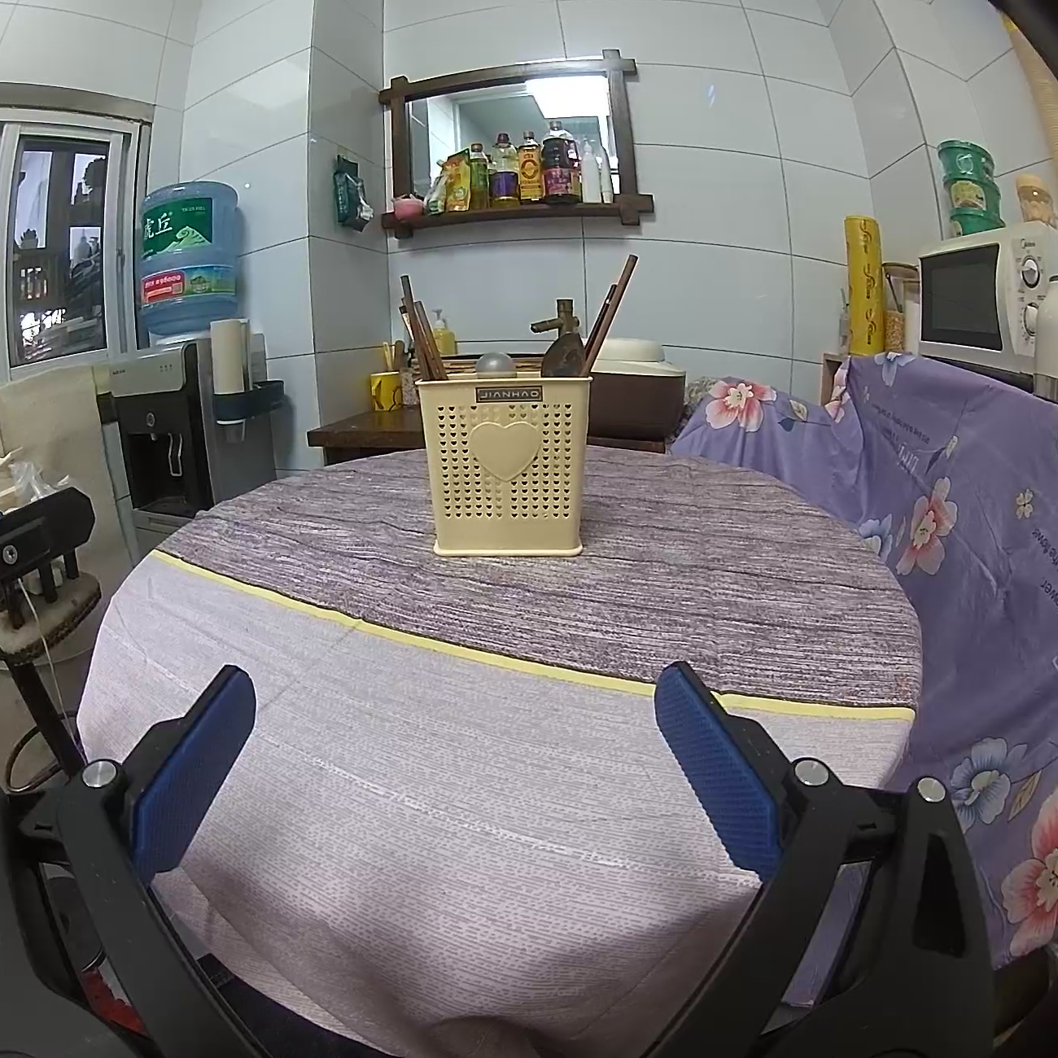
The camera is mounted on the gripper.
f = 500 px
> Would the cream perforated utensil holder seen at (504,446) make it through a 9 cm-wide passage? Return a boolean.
False
